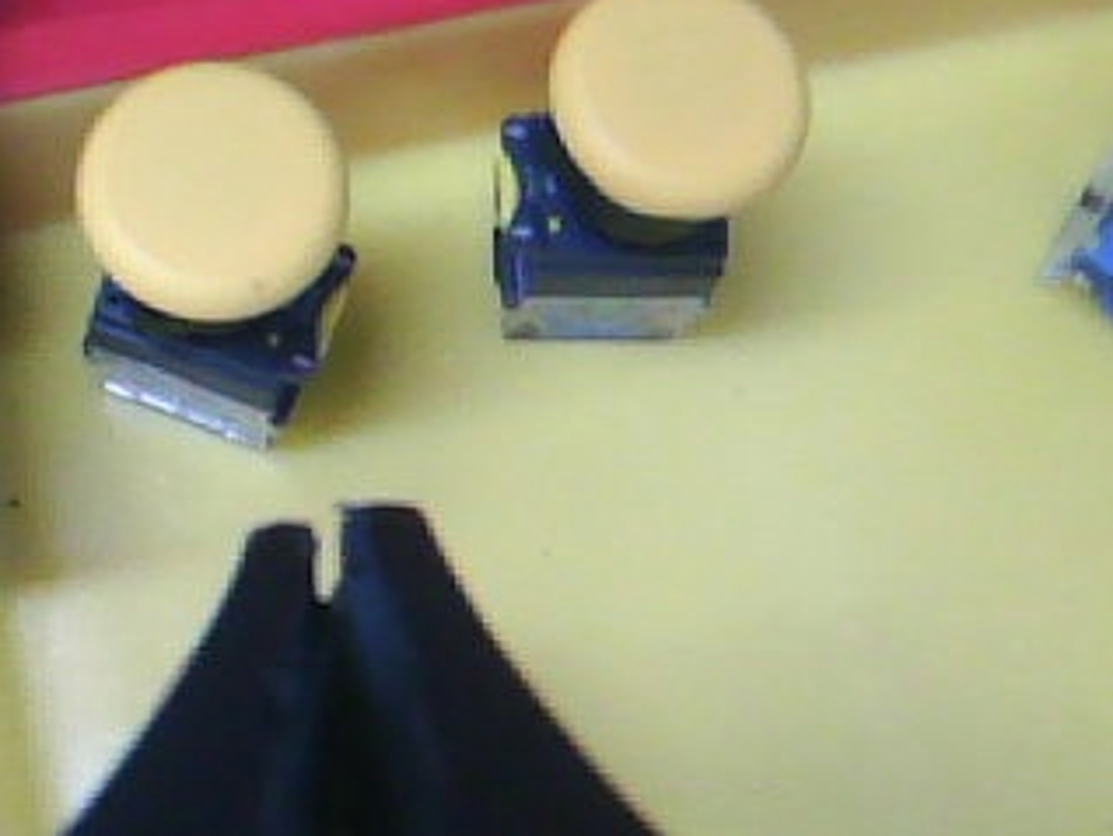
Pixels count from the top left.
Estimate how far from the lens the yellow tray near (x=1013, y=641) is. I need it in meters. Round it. Approximately 0.30 m.
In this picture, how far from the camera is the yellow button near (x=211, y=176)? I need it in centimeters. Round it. The depth is 24 cm.
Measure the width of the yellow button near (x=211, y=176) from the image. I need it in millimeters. Probably around 37 mm.
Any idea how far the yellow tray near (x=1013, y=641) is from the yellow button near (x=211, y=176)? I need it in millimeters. Around 166 mm, point to point.
